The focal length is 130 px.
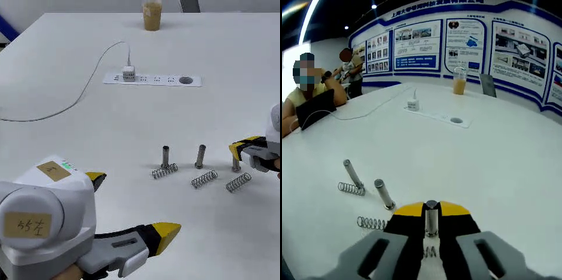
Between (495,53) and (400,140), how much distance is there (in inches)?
78.61

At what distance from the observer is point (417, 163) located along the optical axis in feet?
0.80

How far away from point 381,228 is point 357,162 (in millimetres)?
155

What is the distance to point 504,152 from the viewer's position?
0.26 metres

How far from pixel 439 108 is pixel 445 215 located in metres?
0.46

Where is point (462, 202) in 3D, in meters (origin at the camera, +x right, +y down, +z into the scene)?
(0.060, 0.095, 0.168)

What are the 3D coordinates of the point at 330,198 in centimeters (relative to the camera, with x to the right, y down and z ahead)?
(-16.4, 10.1, 16.0)

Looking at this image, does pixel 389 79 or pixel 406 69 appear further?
pixel 389 79

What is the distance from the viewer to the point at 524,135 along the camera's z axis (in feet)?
1.09

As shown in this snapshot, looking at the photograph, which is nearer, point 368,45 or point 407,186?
point 407,186

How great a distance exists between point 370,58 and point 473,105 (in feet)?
11.46

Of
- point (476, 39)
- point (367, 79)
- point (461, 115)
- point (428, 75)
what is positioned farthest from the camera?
point (367, 79)

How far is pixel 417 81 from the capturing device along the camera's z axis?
7.905ft

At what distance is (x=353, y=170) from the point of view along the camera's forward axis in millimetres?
169

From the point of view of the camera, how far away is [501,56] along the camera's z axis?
1283 millimetres

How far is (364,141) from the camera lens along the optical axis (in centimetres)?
30.5

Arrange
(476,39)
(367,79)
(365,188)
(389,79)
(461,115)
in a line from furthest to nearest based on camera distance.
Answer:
(367,79) → (389,79) → (476,39) → (461,115) → (365,188)

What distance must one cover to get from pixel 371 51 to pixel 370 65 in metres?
0.40

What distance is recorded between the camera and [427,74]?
7.181 feet

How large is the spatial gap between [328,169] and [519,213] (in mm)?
376

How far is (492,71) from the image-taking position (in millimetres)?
1498

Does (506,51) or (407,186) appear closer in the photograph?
(407,186)

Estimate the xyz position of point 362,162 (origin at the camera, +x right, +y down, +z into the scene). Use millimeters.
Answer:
(-126, 46, 242)
